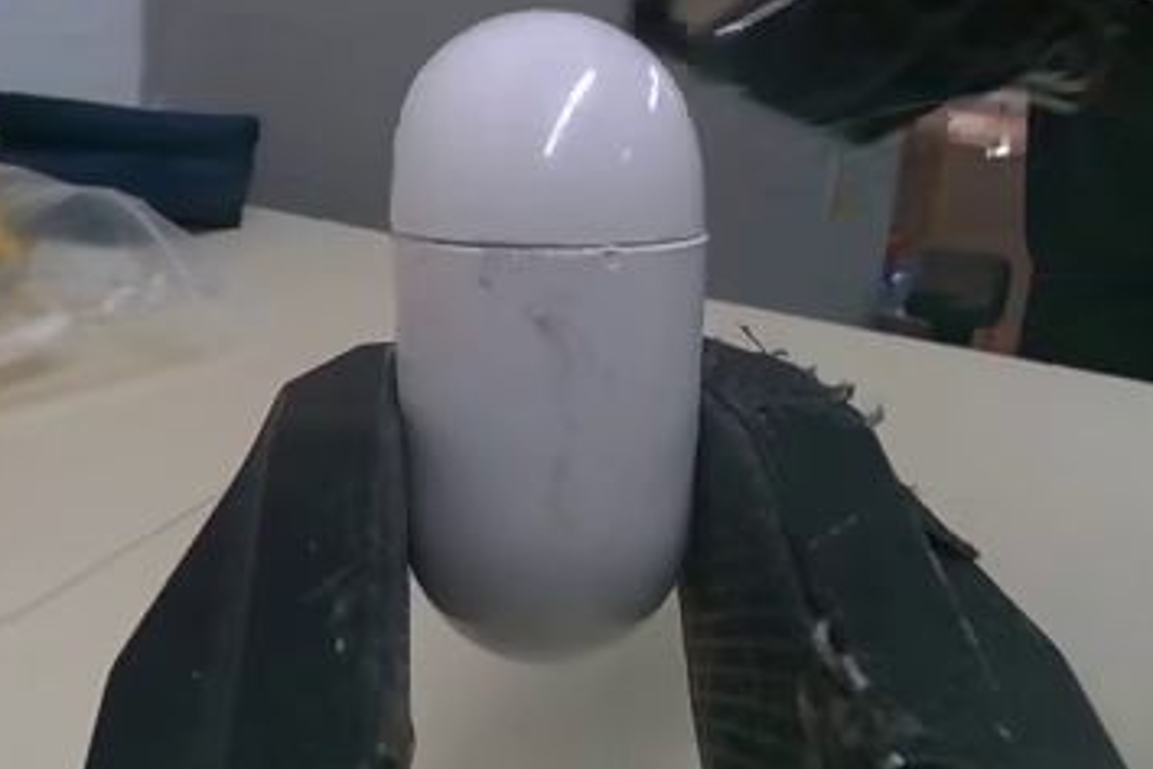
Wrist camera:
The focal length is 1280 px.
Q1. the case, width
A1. approx. 2.0cm

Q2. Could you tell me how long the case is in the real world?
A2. approx. 4.3cm

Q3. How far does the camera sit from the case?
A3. approx. 8.0cm

